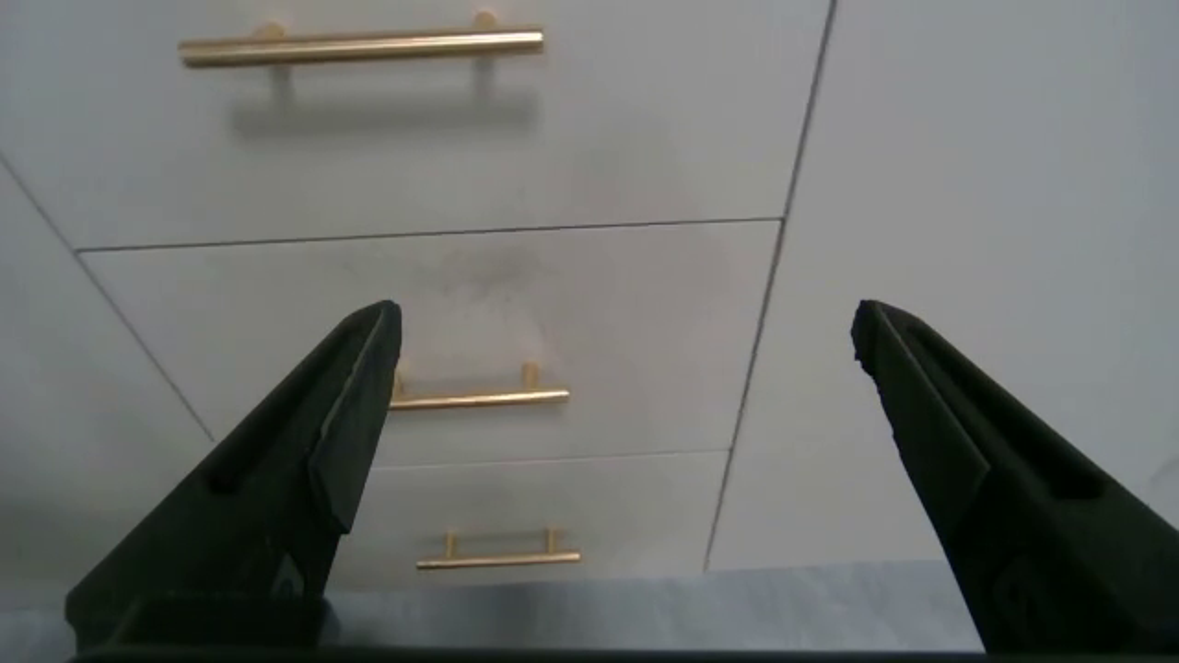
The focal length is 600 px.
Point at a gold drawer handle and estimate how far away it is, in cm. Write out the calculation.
Pixel: (268, 48)
Edges: (179, 48), (541, 32)
Size in the image = √((541 − 179)² + (48 − 32)²) = 362 px
True size ≈ 13.3 cm
Depth = focal length × true size ÷ size in the image = 600 × 13.3 ÷ 362 = 22.0 cm
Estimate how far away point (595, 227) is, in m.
0.31
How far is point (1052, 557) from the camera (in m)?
0.07
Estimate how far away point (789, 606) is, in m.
0.68
